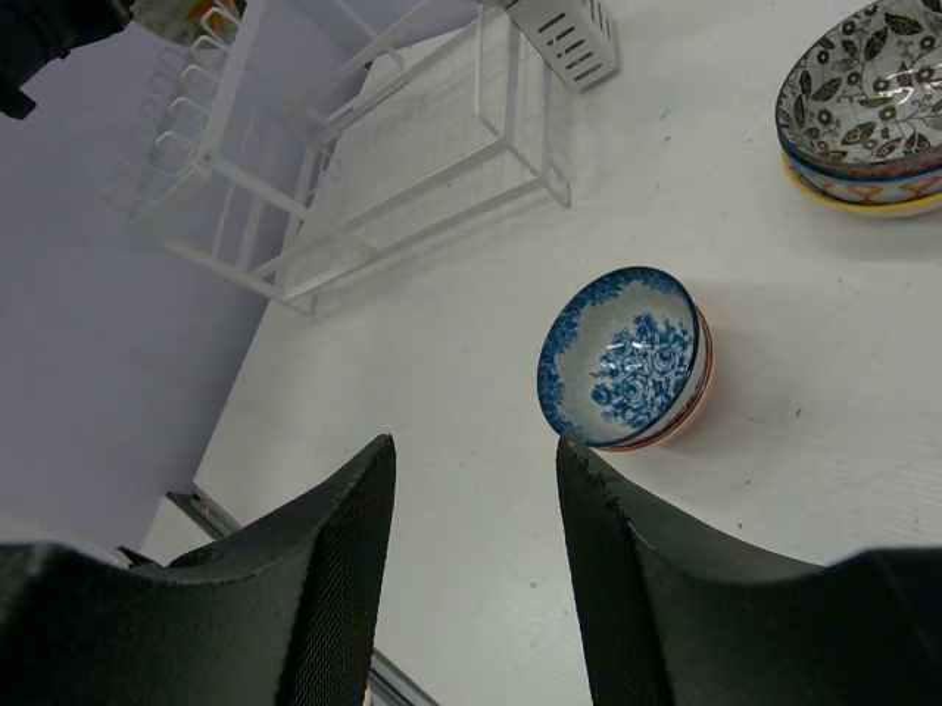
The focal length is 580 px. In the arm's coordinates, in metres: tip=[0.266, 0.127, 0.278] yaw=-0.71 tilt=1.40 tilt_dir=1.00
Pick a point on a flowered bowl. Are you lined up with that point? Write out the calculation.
Flowered bowl: pixel (623, 356)
Spot straight below the gripper: (770, 552)
Gap right in the picture ≈ -0.057 m
Gap up in the picture ≈ 0.131 m
Picture right, in the arm's axes = (cos(yaw), sin(yaw)) = (cos(-0.71), sin(-0.71)) = (0.758, -0.652)
Picture up, in the arm's axes = (-sin(yaw), cos(yaw)) = (0.652, 0.758)
Move = gap right × picture right + gap up × picture up = -0.057 × (0.758, -0.652) + 0.131 × (0.652, 0.758) = (0.042, 0.136) m
New position = tip + move = (0.266, 0.127) + (0.042, 0.136) = (0.308, 0.263) m
Distance to move = √(0.042² + 0.136²) = 0.142 m
Lined up (within 0.02 m)? 0.142 ≥ 0.02, so no
